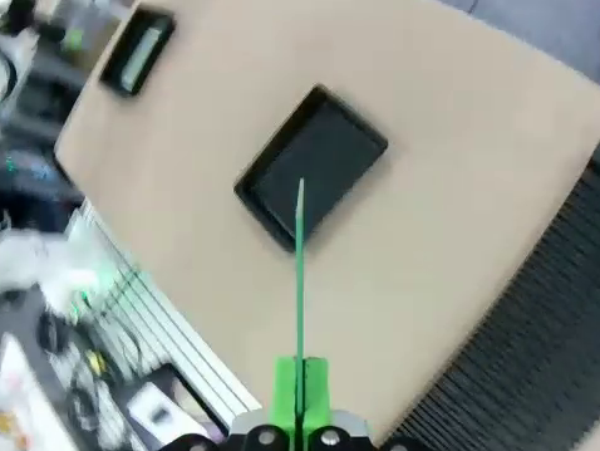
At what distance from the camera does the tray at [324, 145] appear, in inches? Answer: 23.2 inches
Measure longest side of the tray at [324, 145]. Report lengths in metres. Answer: 0.190 metres
